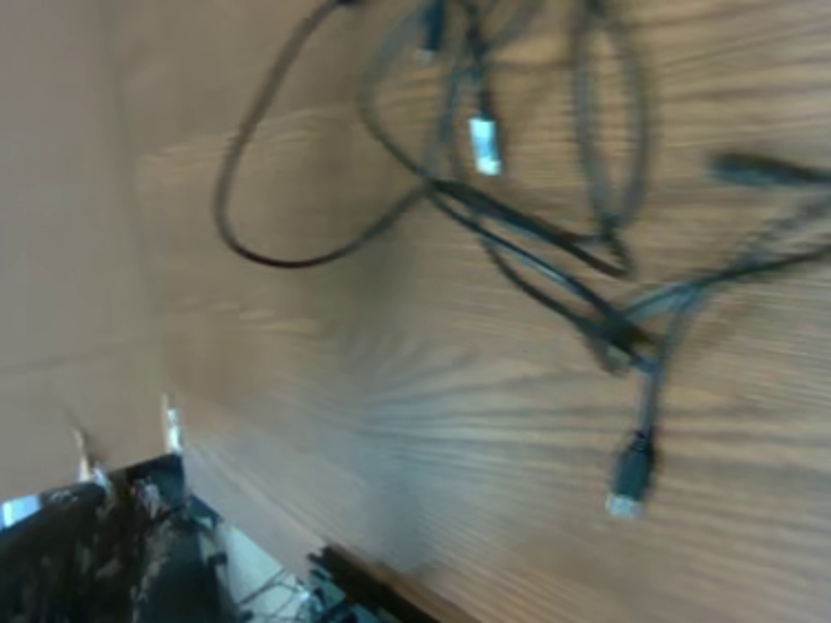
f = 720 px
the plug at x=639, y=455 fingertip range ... 10.0 inches
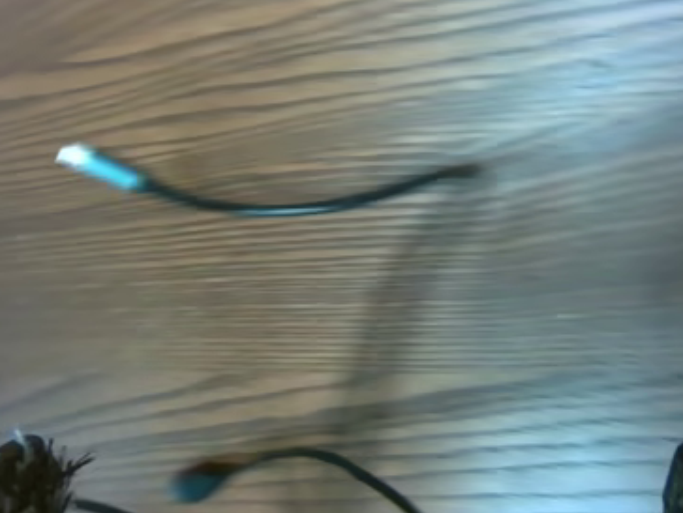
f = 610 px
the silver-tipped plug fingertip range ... 10.6 inches
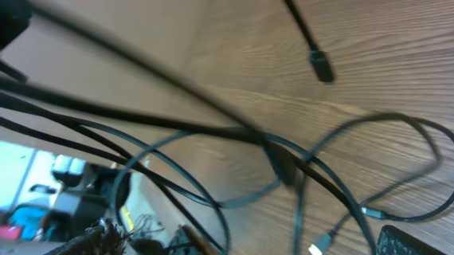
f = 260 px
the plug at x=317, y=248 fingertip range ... 12.5 inches
